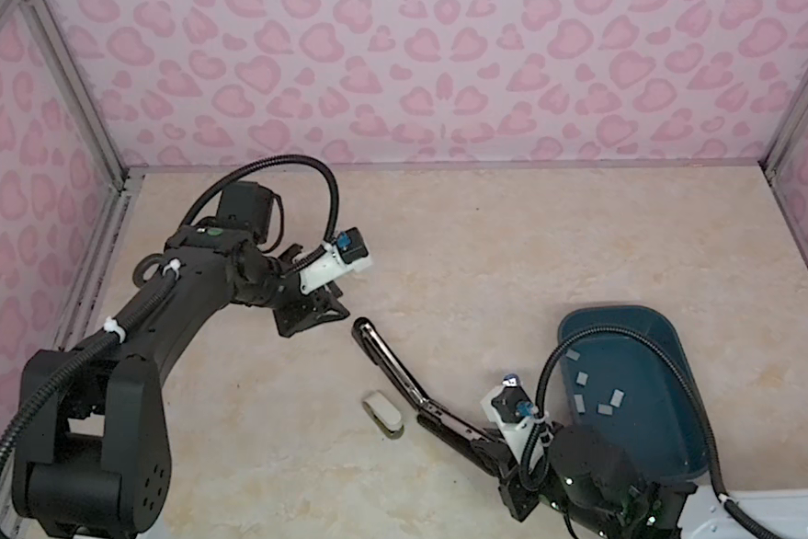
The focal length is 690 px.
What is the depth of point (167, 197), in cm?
120.3
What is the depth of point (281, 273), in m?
0.780
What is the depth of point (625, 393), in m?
0.945
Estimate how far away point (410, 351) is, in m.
1.006
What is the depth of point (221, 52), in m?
1.087
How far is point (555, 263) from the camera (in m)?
1.099
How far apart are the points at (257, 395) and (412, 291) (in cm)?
27.8
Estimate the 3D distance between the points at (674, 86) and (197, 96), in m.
0.797
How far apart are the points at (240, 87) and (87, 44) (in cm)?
23.7
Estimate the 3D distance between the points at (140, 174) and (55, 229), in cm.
19.8
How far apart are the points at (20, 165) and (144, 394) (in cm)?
68.4
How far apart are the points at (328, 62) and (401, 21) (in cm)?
13.7
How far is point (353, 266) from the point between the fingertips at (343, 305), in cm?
11.1
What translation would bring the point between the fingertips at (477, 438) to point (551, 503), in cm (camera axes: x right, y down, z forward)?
6.6, 3.4, -11.5
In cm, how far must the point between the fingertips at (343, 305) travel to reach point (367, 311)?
14.5
